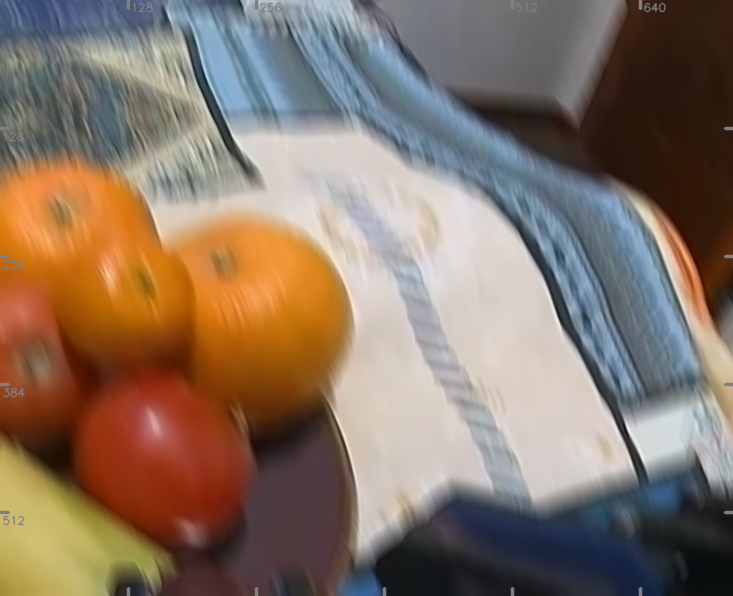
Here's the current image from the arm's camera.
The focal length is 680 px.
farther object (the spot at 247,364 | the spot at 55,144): spot at 55,144
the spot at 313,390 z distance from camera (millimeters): 200
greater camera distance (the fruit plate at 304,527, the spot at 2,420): fruit plate at 304,527
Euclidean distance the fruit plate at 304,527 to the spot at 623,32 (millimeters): 2211
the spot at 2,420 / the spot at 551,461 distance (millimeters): 185
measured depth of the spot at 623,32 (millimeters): 1979
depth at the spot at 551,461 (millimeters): 238
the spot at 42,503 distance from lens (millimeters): 130
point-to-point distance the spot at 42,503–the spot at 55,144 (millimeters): 264
